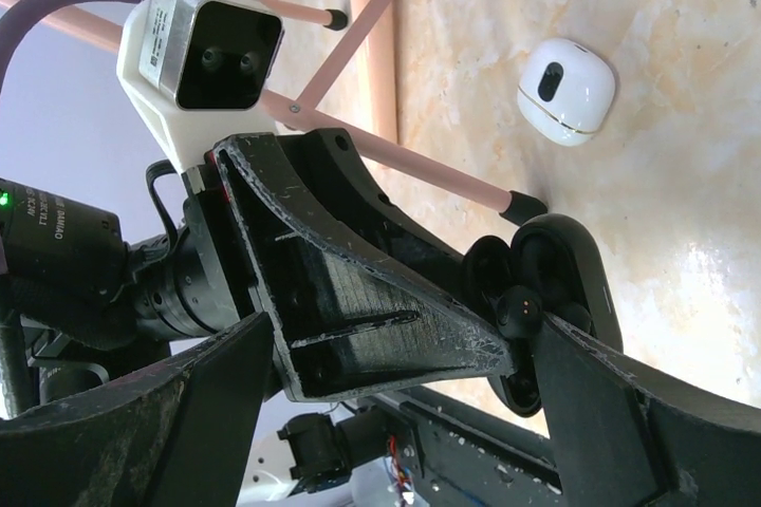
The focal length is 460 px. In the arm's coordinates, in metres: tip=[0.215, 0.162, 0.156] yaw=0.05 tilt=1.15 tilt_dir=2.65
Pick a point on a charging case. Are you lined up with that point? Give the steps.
Charging case: at (567, 83)
Going straight down, the gripper lands at: (428, 312)
Error right in the picture ≈ -0.056 m, ignoring height (the point only appears right of the landing spot because of the viewpoint)
Error up in the picture ≈ 0.071 m
Picture right, in the arm's axes = (cos(yaw), sin(yaw)) = (cos(0.05), sin(0.05)) = (0.999, 0.050)
Picture up, in the arm's axes = (-sin(yaw), cos(yaw)) = (-0.050, 0.999)
Move = error right × picture right + error up × picture up = -0.056 × (0.999, 0.050) + 0.071 × (-0.050, 0.999) = (-0.059, 0.068) m
Target = tip + move = (0.215, 0.162) + (-0.059, 0.068) = (0.156, 0.230) m
Distance to move = √((-0.059)² + 0.068²) = 0.090 m
Lined up (within 0.02 m)? 0.090 ≥ 0.02, so no
